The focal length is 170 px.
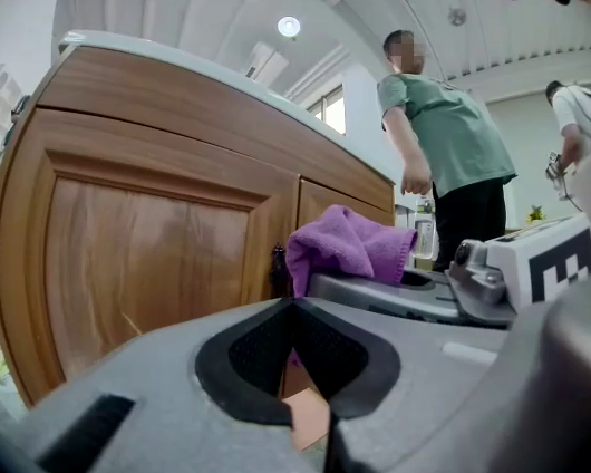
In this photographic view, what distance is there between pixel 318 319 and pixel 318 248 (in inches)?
1.77

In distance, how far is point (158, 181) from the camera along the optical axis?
0.333ft

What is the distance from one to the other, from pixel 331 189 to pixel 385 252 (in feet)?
0.433

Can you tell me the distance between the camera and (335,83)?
3.397m

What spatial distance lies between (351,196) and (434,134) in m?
0.578

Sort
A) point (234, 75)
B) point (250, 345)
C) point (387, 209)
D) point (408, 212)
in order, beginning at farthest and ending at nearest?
1. point (408, 212)
2. point (387, 209)
3. point (234, 75)
4. point (250, 345)

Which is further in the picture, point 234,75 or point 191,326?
point 234,75

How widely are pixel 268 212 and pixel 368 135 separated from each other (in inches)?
123.89

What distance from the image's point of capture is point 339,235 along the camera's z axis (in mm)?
118

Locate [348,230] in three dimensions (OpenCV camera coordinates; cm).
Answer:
(3.9, -0.4, 12.1)

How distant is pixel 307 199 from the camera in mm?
190

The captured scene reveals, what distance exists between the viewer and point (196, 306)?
0.414ft

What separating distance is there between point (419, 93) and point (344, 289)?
84.0 cm

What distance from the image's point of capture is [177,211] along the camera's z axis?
0.379ft

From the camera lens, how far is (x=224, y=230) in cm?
14.0

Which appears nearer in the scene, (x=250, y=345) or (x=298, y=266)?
(x=250, y=345)

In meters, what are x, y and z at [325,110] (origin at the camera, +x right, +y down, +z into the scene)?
(0.835, -3.422, 3.843)

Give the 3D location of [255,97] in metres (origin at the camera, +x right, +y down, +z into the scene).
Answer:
(-0.042, -0.147, 0.141)

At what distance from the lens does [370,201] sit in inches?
11.21

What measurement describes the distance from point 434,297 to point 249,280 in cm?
14.2

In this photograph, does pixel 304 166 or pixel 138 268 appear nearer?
pixel 138 268

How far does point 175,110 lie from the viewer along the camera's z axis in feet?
0.322

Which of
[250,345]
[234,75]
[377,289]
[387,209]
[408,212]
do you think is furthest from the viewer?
[408,212]
